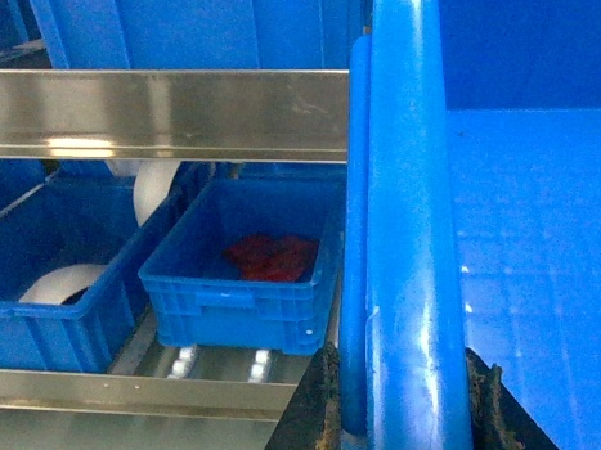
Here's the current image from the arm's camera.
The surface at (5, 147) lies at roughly 0.621 meters from the camera.
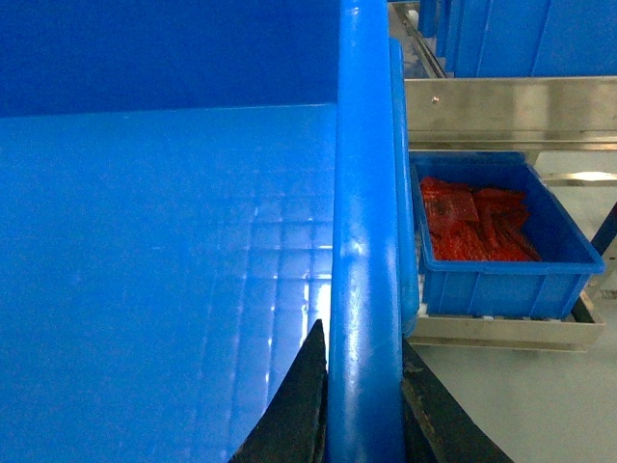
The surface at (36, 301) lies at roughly 0.271 meters from the camera.
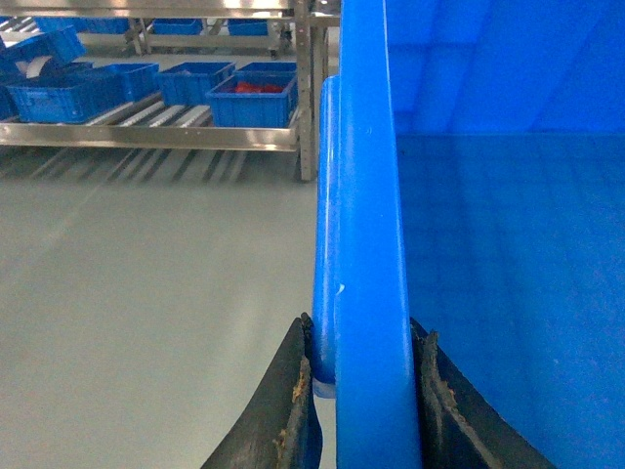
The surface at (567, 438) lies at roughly 0.210 meters from the camera.
